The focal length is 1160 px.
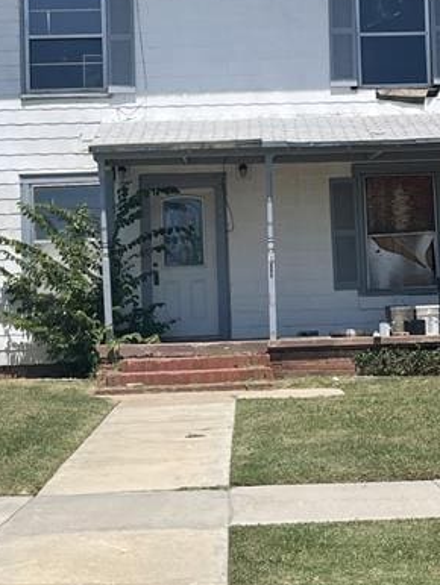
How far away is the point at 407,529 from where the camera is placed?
22.5ft

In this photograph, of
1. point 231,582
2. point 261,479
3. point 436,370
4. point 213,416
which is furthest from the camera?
point 436,370

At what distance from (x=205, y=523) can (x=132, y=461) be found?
7.49ft

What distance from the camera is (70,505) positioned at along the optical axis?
26.1 ft

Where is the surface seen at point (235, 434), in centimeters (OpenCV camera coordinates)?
(14, 126, 1051)

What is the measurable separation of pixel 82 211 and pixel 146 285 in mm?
1475

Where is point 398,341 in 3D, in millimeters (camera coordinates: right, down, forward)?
(2221, 612, 14514)

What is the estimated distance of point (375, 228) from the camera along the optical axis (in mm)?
16060

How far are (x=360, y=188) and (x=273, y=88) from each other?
1.83m

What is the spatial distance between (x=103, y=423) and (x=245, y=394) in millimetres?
2316

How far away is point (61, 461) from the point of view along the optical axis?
9.64 metres

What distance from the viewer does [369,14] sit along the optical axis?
15.8m

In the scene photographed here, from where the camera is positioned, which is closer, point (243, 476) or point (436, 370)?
point (243, 476)

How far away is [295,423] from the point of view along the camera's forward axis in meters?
10.8

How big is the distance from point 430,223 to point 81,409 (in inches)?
242

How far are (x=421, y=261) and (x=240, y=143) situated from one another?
3.40 m

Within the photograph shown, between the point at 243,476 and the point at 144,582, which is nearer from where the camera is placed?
the point at 144,582

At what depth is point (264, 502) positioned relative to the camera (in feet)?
25.7

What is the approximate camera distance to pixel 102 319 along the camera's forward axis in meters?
15.3

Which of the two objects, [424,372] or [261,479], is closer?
[261,479]

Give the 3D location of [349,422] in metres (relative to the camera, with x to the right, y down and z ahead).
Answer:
(1.19, 1.18, 10.71)

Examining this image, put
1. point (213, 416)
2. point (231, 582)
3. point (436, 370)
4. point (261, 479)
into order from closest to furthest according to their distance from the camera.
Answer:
point (231, 582), point (261, 479), point (213, 416), point (436, 370)

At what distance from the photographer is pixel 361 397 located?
12304 millimetres
